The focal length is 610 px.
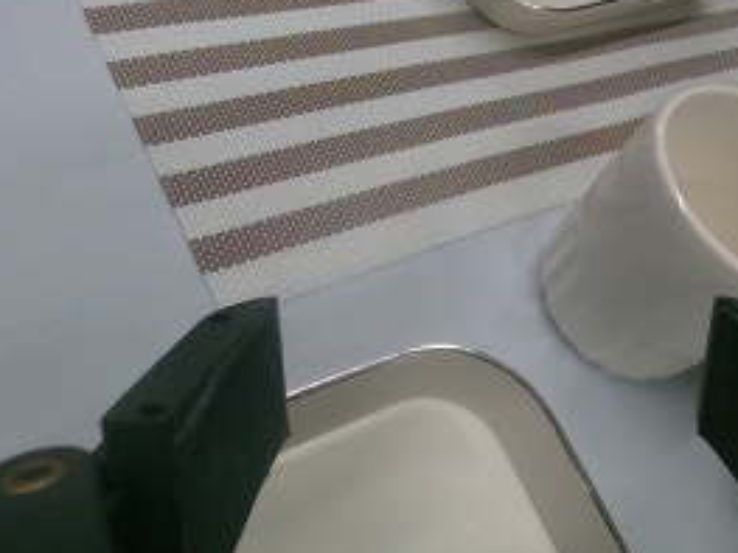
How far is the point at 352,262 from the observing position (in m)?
0.18

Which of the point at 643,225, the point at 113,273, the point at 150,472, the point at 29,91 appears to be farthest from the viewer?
the point at 29,91

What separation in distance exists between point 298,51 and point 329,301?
0.313 feet

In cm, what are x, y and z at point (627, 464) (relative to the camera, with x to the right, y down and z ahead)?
(7.6, 5.6, 17.1)

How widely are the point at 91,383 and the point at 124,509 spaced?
0.319 feet

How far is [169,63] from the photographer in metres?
0.20

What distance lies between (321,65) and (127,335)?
11.4 centimetres

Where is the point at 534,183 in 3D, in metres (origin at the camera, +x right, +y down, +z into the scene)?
(0.059, -0.033, 0.213)

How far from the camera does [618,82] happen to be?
0.25m

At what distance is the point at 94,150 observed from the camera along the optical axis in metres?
0.18

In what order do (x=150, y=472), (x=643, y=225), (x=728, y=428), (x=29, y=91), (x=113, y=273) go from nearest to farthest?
1. (x=150, y=472)
2. (x=728, y=428)
3. (x=643, y=225)
4. (x=113, y=273)
5. (x=29, y=91)

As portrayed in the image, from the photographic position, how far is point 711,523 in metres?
0.17

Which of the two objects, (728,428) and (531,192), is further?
(531,192)

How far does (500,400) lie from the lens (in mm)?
155

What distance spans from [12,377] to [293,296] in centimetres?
6.9

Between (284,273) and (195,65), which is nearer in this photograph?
(284,273)

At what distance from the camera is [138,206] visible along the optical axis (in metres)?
0.18

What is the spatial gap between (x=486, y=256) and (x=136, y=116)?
11.5 centimetres

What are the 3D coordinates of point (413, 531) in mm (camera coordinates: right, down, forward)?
(11, 64, 149)

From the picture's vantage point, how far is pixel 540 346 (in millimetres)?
183

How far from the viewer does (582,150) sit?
0.23m

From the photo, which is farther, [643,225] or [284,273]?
[284,273]

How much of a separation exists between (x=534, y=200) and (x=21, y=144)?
0.16 m
